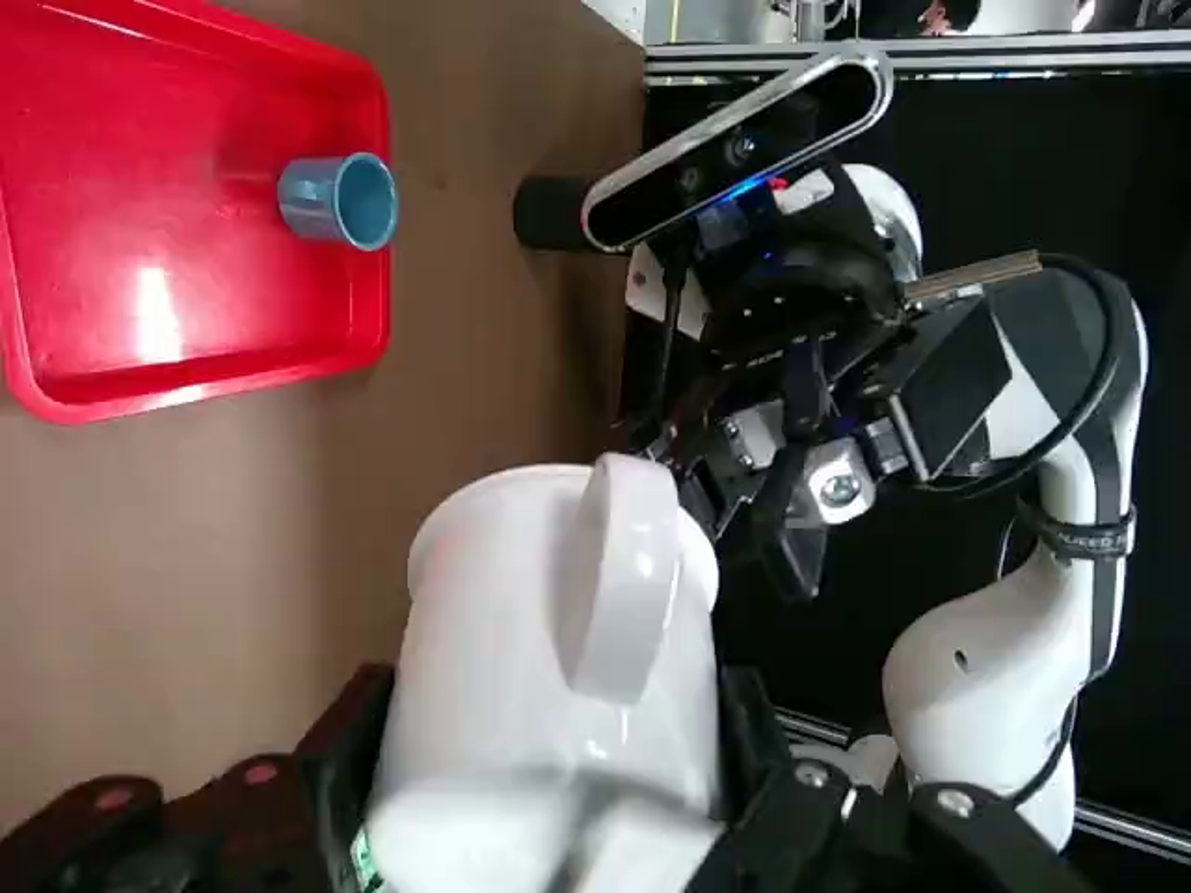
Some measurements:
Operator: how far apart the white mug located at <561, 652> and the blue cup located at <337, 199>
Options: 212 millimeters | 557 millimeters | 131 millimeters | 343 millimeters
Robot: 557 millimeters
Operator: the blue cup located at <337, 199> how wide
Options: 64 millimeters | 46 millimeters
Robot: 64 millimeters
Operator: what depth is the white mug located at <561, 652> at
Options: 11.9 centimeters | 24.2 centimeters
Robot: 11.9 centimeters
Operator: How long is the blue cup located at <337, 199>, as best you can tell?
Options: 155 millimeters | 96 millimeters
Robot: 96 millimeters
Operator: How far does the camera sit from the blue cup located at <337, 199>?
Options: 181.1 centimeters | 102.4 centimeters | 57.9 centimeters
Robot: 57.9 centimeters
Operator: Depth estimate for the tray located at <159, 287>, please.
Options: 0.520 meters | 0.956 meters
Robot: 0.520 meters
